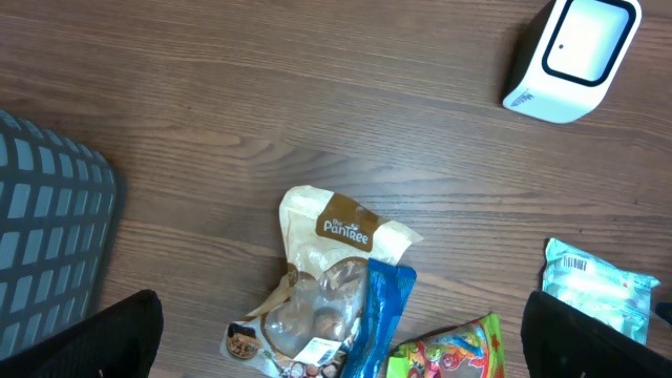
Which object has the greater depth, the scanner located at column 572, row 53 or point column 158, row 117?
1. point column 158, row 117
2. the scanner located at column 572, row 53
1
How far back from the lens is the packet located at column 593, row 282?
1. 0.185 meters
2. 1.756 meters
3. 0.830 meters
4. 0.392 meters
4
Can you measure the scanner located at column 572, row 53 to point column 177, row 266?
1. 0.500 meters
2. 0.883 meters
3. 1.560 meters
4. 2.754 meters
1
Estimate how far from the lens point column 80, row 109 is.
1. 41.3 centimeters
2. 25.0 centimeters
1
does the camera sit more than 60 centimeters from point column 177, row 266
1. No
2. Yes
1
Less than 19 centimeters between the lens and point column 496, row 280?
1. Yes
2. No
2
